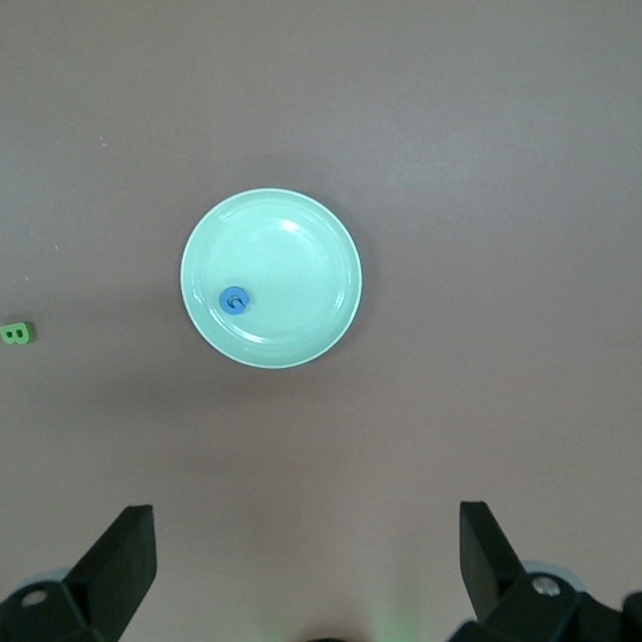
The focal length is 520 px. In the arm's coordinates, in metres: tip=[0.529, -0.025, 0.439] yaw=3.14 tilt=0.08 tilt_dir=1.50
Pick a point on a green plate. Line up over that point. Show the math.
Green plate: at (272, 270)
Spot straight below the gripper: (329, 302)
Gap right in the image ≈ -0.065 m
Gap up in the image ≈ 0.037 m
Image right, in the arm's axes = (cos(yaw), sin(yaw)) = (cos(3.14), sin(3.14)) = (-1.000, 0.002)
Image up, in the arm's axes = (-sin(yaw), cos(yaw)) = (-0.002, -1.000)
Move = gap right · image right + gap up · image up = -0.065 · (-1.000, 0.002) + 0.037 · (-0.002, -1.000) = (0.065, -0.037) m
Goal = tip + move = (0.529, -0.025) + (0.065, -0.037) = (0.594, -0.062) m
Length of the move = √(0.065² + (-0.037)²) = 0.075 m
Lined up before moving (within 0.02 m)? 0.075 ≥ 0.02, so no
